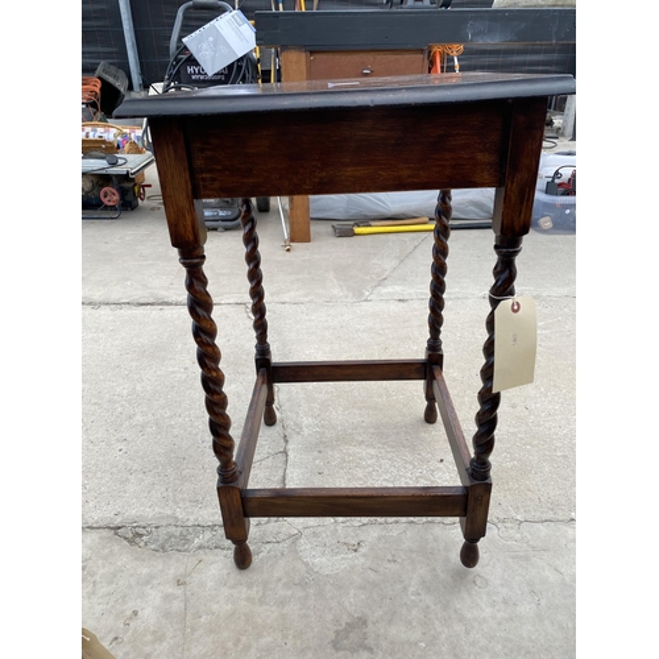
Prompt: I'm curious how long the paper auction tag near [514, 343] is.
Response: ~12.2 centimeters.

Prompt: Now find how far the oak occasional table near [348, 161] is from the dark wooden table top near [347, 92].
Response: ~8.5 centimeters.

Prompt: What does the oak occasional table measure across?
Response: ~52.1 centimeters.

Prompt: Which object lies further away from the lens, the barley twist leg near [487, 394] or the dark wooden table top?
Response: The barley twist leg.

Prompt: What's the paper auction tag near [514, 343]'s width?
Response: ~5.5 centimeters.

